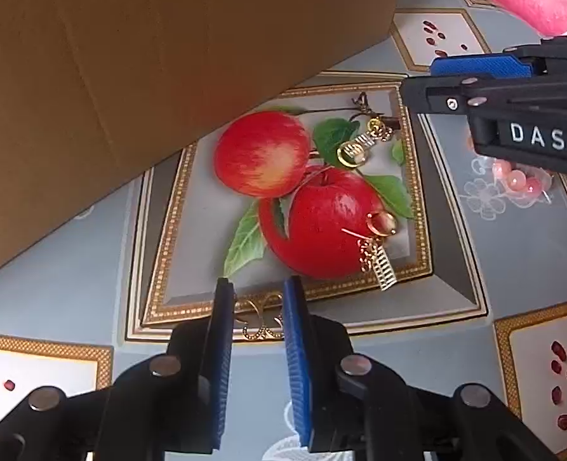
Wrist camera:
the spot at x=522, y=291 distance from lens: 5.5 inches.
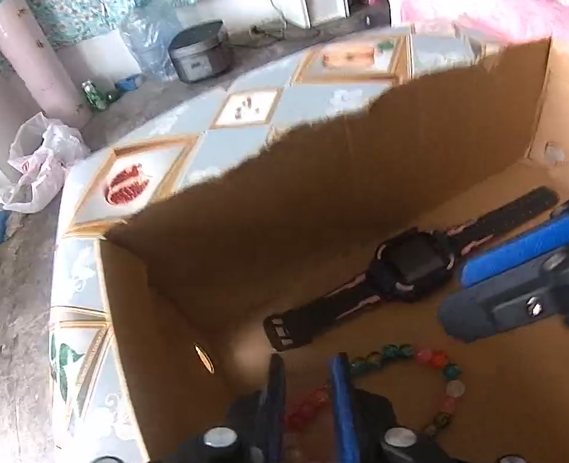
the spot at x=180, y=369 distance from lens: 6.1 inches.
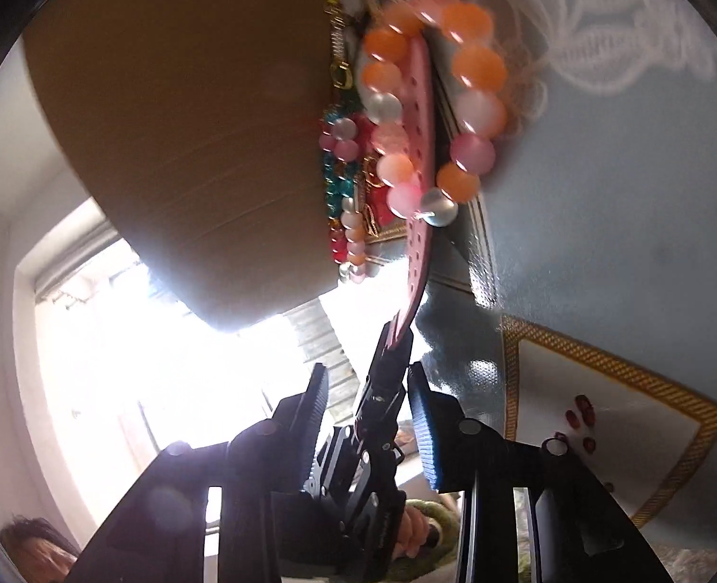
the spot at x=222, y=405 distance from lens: 81.9 inches.
